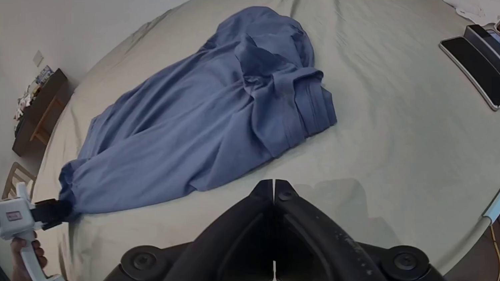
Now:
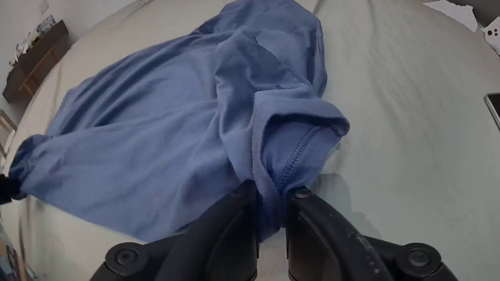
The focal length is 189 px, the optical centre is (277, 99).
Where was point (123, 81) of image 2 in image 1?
[152, 98]
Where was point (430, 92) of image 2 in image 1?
[387, 50]
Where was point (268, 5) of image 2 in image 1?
[253, 17]
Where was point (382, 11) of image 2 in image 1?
[345, 1]
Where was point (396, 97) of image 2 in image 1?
[360, 60]
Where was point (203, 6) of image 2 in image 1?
[198, 30]
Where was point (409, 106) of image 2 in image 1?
[371, 63]
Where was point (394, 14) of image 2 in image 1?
[355, 0]
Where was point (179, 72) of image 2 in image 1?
[199, 81]
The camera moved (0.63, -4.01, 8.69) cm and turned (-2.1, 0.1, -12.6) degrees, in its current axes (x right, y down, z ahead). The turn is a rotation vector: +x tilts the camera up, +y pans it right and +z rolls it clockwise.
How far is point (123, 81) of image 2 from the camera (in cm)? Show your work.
Same point in image 1: (152, 98)
Lens distortion: too large to triangulate
Depth by eye ≈ 25.3 cm
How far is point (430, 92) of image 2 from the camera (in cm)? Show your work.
Same point in image 1: (387, 50)
Lens distortion: too large to triangulate
Depth by eye ≈ 18.6 cm
